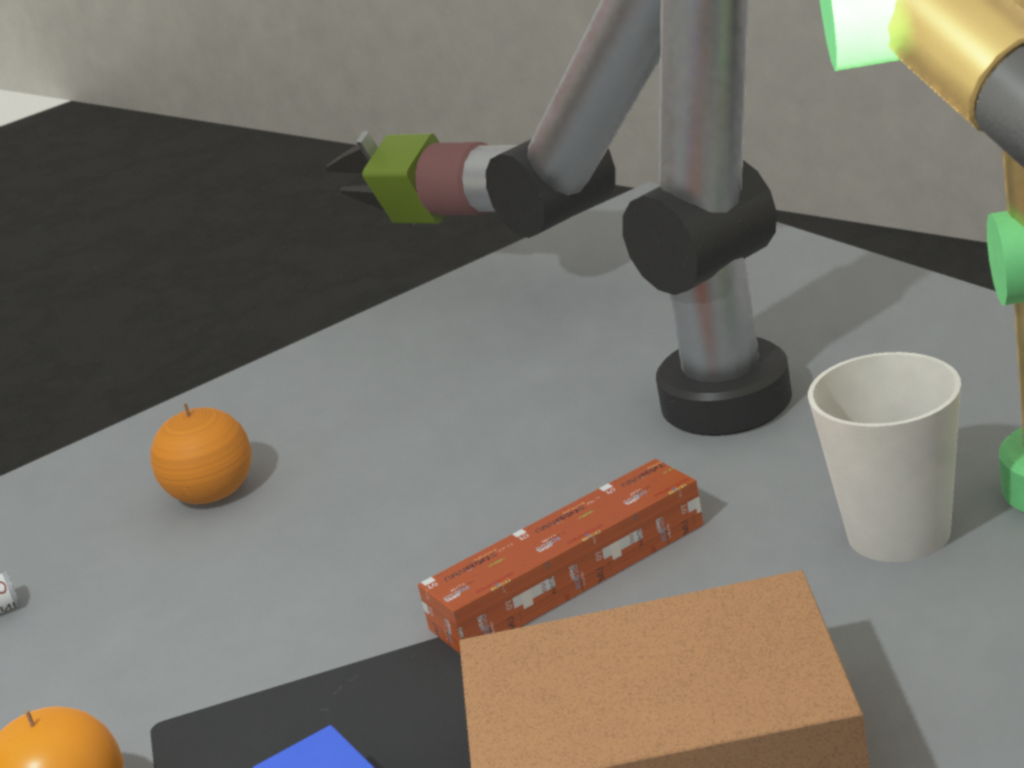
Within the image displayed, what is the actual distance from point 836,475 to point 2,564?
613 millimetres

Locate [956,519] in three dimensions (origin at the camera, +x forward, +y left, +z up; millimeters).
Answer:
(1123, -279, -85)

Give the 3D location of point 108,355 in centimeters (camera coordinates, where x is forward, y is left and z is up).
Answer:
(365.5, 82.5, 5.8)

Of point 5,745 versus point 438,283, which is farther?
point 438,283

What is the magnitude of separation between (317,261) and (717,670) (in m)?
3.04

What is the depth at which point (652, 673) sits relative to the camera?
937 millimetres

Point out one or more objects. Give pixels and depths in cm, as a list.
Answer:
- cup (890, 459): 104.9 cm

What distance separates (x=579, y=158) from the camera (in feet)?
4.51

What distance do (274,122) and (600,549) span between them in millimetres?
3750

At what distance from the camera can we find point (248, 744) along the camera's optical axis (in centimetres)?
105.6

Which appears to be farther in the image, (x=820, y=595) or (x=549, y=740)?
(x=820, y=595)

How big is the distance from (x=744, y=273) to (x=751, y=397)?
8.7 centimetres

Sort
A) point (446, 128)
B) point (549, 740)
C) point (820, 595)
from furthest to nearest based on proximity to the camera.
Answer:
point (446, 128) > point (820, 595) > point (549, 740)

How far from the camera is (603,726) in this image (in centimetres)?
90.6

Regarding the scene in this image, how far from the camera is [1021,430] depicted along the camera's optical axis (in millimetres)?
1134

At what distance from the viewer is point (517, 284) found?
1.57m

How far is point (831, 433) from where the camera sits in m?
1.06

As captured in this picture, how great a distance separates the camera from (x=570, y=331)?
146.3cm
